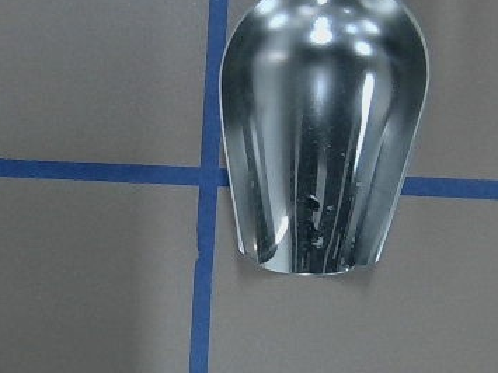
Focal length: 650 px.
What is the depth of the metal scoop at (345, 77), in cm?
30.8
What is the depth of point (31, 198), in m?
0.36
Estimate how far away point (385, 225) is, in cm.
32.3
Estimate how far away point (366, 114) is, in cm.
30.9
